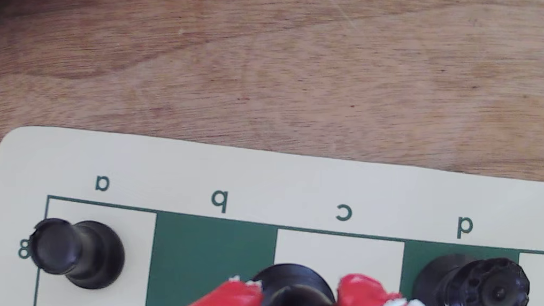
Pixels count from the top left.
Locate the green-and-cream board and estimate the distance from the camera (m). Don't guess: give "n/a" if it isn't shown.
(293, 174), 0.200m
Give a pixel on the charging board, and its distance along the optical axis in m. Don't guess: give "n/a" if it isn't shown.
n/a
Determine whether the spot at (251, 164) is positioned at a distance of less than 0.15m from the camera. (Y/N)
N.
